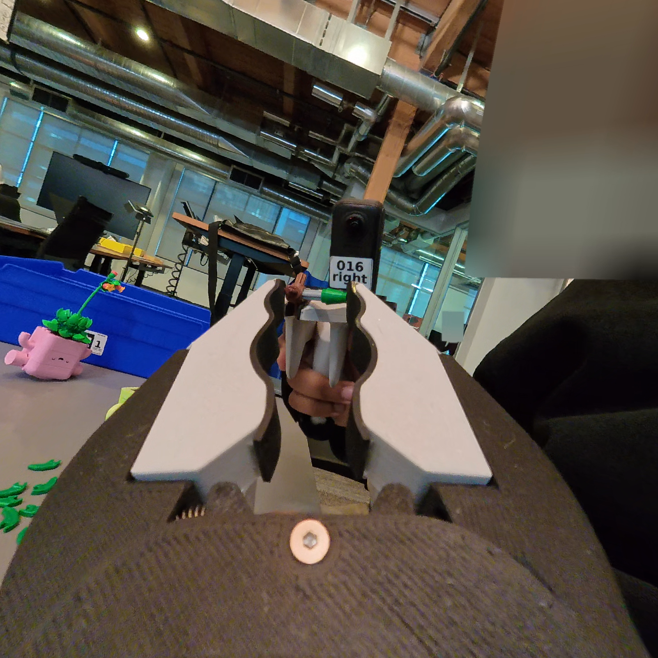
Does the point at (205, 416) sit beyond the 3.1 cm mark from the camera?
Yes

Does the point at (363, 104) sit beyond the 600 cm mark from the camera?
No

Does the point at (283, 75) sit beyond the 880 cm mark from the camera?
No

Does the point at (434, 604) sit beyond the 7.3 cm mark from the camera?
No

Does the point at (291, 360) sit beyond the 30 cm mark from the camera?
No

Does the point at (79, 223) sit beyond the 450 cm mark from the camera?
No

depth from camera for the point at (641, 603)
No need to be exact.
15 cm

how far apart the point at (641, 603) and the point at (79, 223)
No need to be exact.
250 cm

